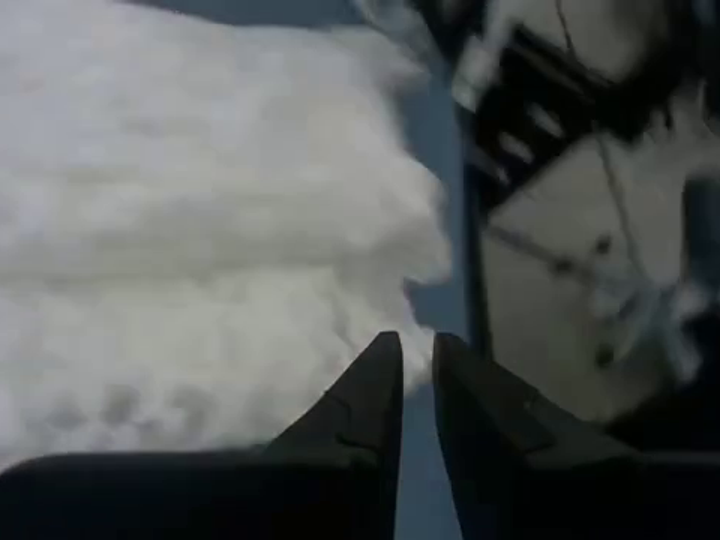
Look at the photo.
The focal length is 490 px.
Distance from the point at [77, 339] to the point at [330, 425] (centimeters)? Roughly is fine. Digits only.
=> 15
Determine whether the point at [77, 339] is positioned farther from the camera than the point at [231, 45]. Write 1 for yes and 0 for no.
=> 0
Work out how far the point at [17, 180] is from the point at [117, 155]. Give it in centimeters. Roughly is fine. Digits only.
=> 4
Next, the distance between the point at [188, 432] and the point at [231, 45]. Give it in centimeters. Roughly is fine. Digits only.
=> 23
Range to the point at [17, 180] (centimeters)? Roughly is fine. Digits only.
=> 20
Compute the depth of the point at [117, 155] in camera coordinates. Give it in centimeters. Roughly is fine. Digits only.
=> 23
